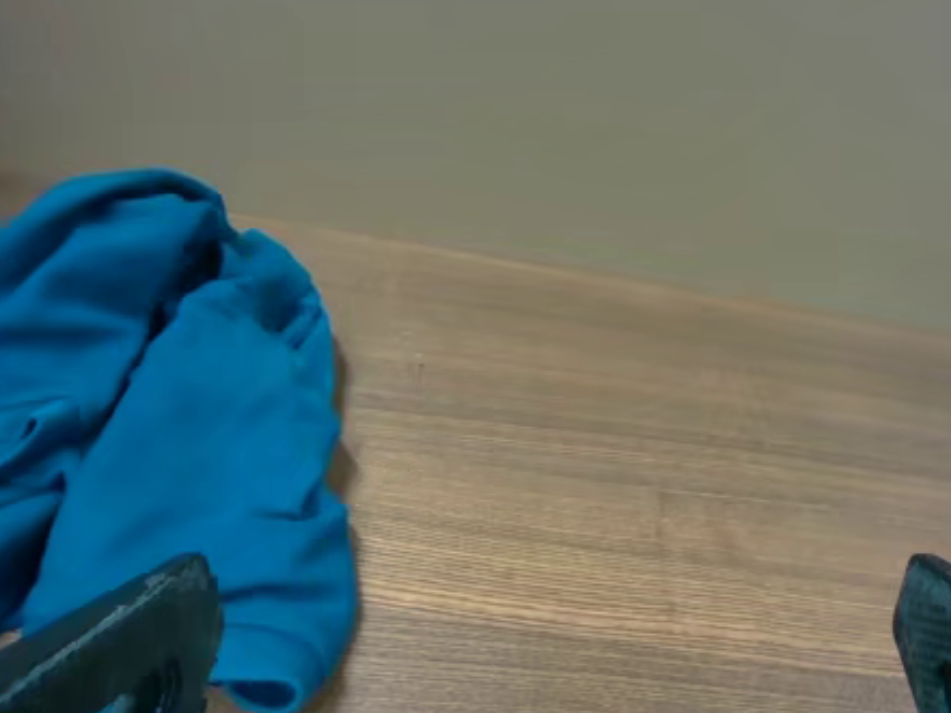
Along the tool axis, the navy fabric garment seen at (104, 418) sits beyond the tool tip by 18.2 centimeters.
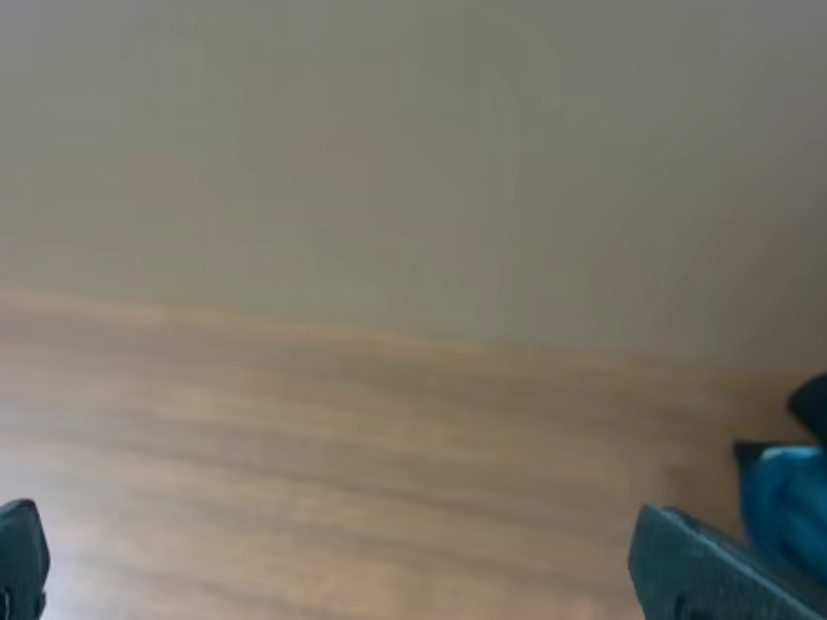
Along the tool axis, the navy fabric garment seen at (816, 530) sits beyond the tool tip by 16.4 centimeters.
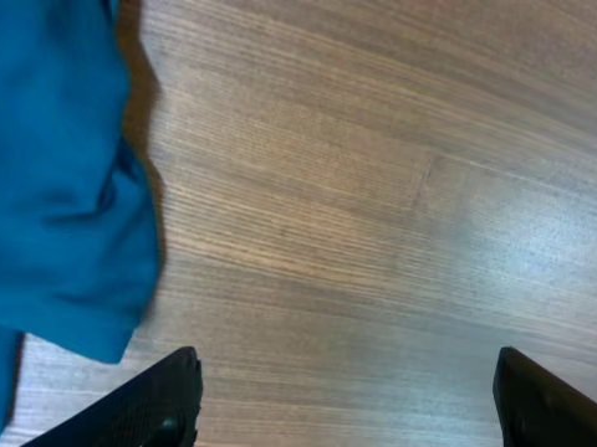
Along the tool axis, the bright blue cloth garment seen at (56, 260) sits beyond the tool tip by 8.8 centimeters.
